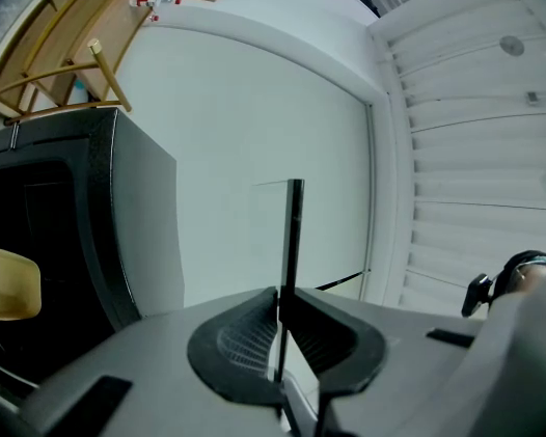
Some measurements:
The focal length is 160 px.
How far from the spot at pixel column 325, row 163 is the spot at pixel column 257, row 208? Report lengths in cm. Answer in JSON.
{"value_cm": 60}

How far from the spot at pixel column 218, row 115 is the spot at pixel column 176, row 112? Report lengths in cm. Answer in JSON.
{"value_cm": 21}

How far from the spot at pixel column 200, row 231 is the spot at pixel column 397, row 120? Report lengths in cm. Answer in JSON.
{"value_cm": 194}

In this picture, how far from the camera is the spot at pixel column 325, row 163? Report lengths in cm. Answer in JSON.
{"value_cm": 106}

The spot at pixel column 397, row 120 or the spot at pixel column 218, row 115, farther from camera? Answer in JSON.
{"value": "spot at pixel column 397, row 120"}

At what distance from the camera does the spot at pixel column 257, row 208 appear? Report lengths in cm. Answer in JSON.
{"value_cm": 88}

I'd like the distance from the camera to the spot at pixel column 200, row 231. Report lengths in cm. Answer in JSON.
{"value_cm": 76}

